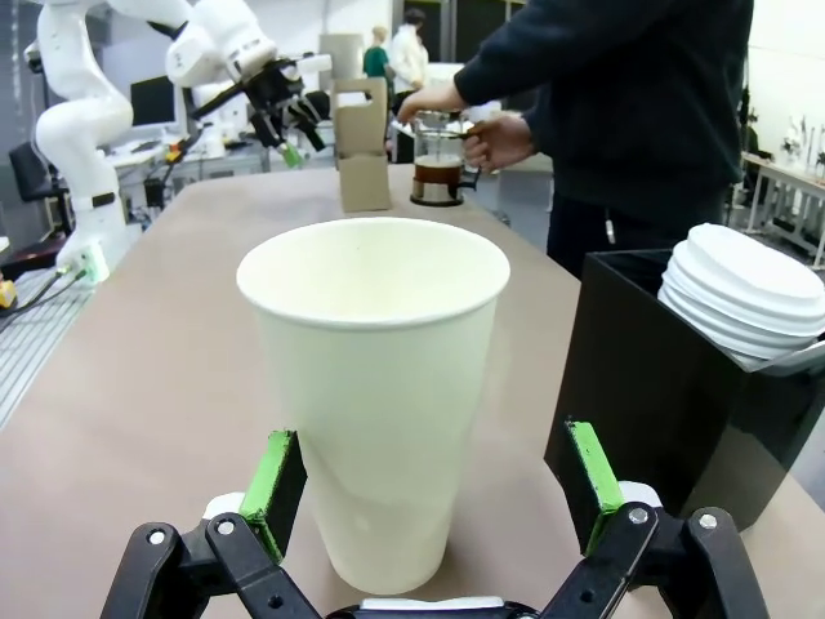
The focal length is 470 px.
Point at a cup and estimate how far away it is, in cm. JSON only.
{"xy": [375, 386], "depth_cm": 12.6}
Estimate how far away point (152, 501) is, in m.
0.248
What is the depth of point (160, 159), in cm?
221.0
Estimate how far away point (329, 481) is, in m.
0.157
